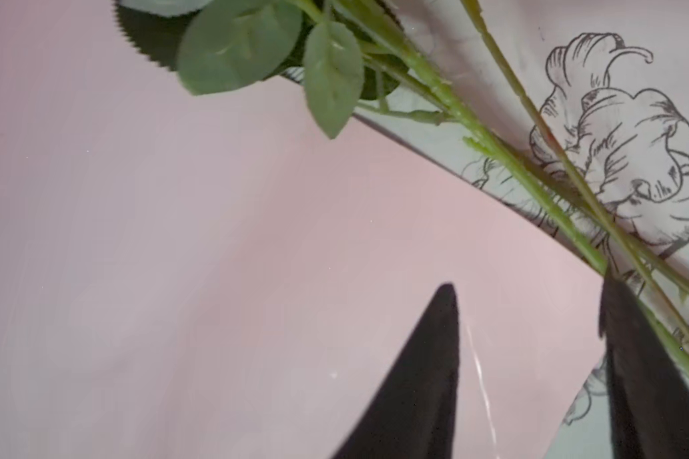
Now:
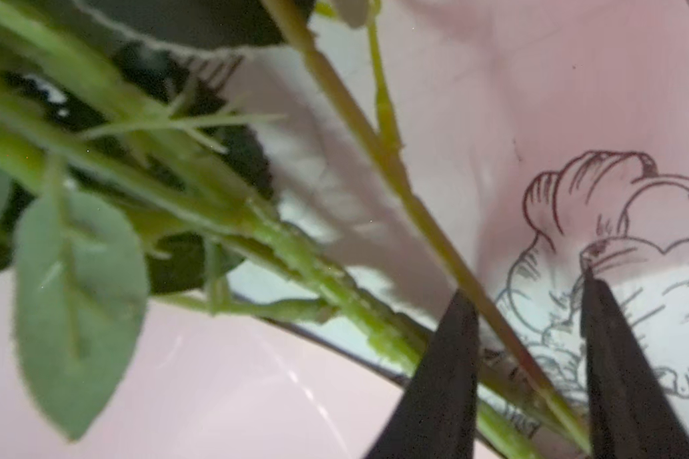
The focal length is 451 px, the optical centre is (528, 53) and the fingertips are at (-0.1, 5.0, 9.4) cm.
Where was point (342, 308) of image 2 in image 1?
[451, 113]
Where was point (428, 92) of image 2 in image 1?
[490, 0]
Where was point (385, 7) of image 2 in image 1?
out of view
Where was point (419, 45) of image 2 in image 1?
out of view
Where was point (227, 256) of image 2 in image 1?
[388, 82]
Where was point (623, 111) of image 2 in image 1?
[601, 8]
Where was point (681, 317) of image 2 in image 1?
[649, 143]
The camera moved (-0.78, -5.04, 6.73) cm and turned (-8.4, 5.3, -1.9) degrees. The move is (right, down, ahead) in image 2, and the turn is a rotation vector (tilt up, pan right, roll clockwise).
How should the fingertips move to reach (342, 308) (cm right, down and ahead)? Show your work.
In image 1: (451, 113)
Lens distortion: small
With the camera's turn undone = (451, 113) rotated by (8.4, -5.3, 1.9) degrees = (407, 44)
Shift in y = 44 - 308 = -264 px
Pixels from centre = 44 - 53 = -9 px
Depth = (focal length * move down - pixels from centre * move ahead) / shift = (451 * (-5.04) - (-9) * 6.73) / (-264) = (-2273.04 - (-60.57)) / (-264) = -2212.47 / (-264) = 8.4 cm
Right of the camera: about -3.5 cm
Down from the camera: about 4.4 cm
Offset = (right, down, depth) - fingertips = (-3.5, 4.4, 8.4) - (-0.1, 5.0, 9.4) = (-3.4, -0.6, -1.0) cm
Would closing now pinch that exact spot? maybe
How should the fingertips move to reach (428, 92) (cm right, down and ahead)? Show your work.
In image 1: (490, 0)
Lens distortion: small
With the camera's turn undone = (490, 0) rotated by (8.4, -5.3, 1.9) degrees = (449, -72)
Shift in y = -72 - 92 = -164 px
Pixels from centre = -72 - 53 = -125 px
Depth = (focal length * move down - pixels from centre * move ahead) / shift = (451 * (-5.04) - (-125) * 6.73) / (-164) = (-2273.04 - (-841.25)) / (-164) = -1431.79 / (-164) = 8.7 cm
Right of the camera = (x - centre x) * depth / focal length = (428 - 528) * 8.7 / 451 = -1.9 cm
Down from the camera = (y - centre y) * depth / focal length = (92 - 53) * 8.7 / 451 = 0.8 cm
Offset = (right, down, depth) - fingertips = (-1.9, 0.8, 8.7) - (-0.1, 5.0, 9.4) = (-1.8, -4.2, -0.7) cm
Would closing now pinch that exact spot? no
